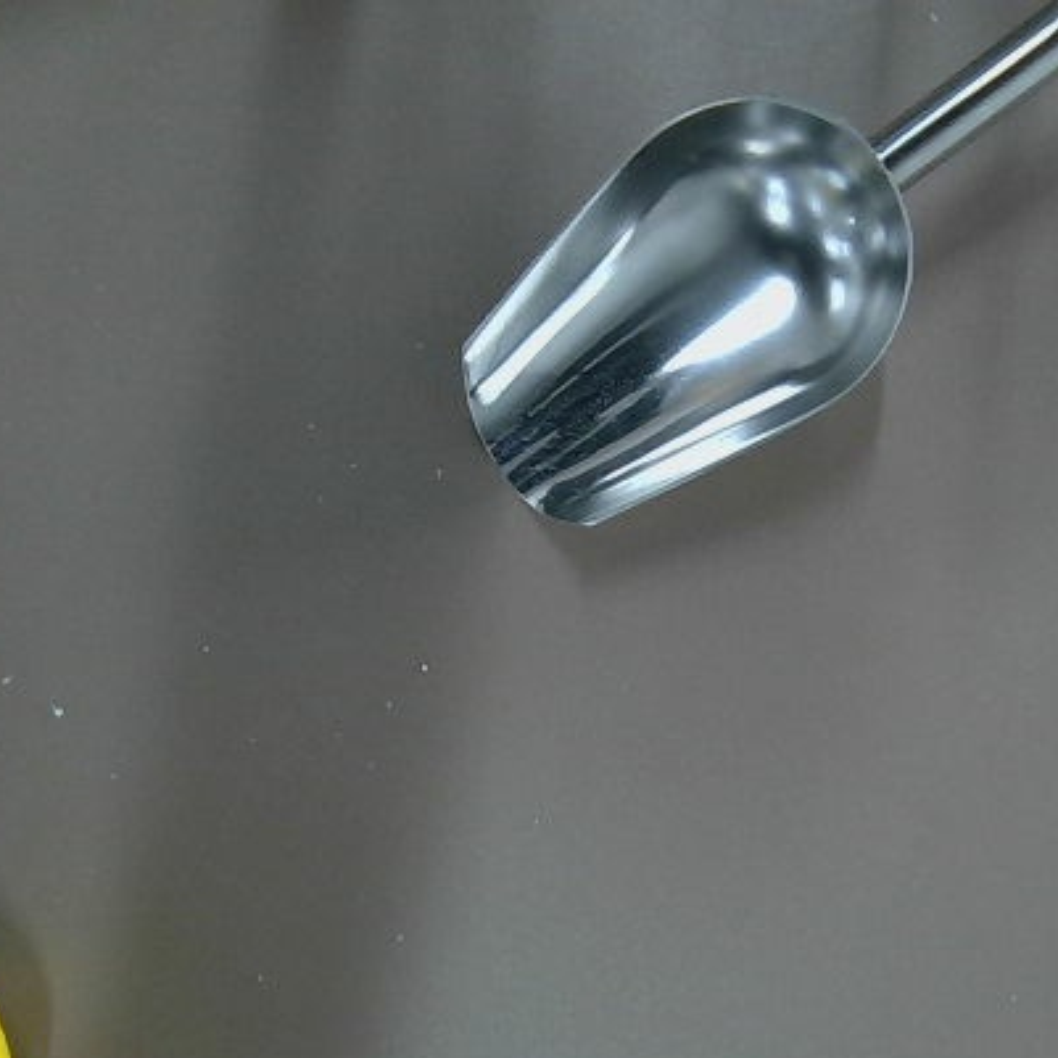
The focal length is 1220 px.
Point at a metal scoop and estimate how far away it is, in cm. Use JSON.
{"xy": [724, 288], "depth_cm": 37.7}
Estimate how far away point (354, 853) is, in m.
0.393
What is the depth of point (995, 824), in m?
0.398
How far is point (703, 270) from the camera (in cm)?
37.6
